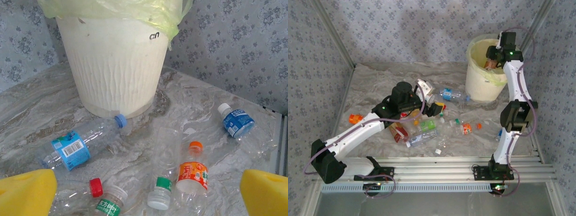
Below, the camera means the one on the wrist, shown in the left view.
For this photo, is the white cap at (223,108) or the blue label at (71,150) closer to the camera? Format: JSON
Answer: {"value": "blue label"}
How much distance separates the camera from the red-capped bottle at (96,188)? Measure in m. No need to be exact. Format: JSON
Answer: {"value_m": 0.32}
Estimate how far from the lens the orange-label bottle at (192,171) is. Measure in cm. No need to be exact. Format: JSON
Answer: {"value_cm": 35}
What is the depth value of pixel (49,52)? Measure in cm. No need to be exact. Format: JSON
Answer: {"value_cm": 60}
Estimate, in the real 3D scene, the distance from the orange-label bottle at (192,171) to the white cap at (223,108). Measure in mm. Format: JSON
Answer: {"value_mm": 230}
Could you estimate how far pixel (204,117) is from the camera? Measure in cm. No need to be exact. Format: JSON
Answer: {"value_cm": 53}
